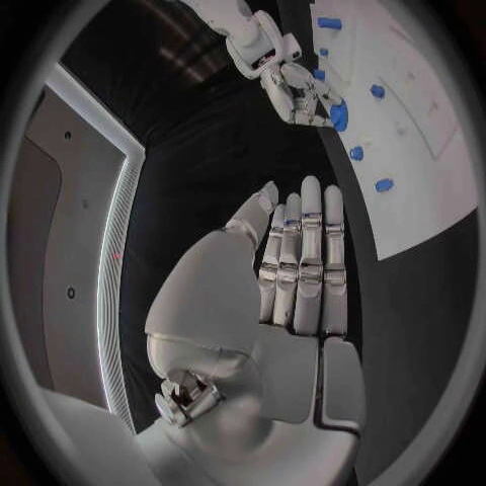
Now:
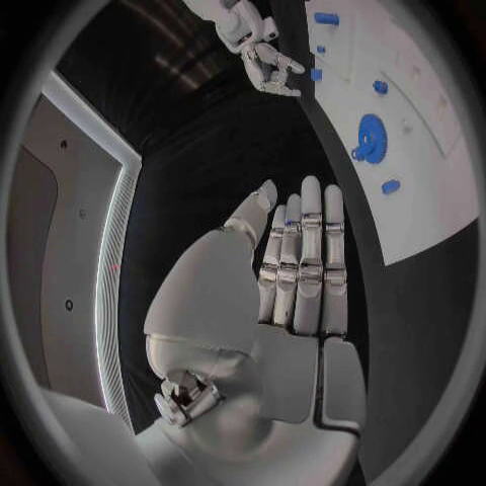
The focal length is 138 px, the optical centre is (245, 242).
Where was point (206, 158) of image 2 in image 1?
[209, 151]
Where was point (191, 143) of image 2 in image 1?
[195, 136]
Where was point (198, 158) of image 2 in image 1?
[202, 151]
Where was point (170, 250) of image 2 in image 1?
[172, 241]
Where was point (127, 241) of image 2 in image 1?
[129, 231]
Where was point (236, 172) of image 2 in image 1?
[239, 166]
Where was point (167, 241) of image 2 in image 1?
[169, 232]
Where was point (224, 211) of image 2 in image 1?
[225, 204]
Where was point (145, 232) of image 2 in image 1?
[147, 222]
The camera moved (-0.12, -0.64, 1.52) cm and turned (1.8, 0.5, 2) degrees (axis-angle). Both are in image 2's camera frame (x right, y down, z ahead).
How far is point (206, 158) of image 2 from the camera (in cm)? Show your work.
Same point in image 1: (209, 151)
Lens distortion: too large to triangulate
Estimated depth ≈ 89.8 cm
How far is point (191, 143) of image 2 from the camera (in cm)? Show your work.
Same point in image 1: (195, 136)
Lens distortion: too large to triangulate
Estimated depth ≈ 103.9 cm
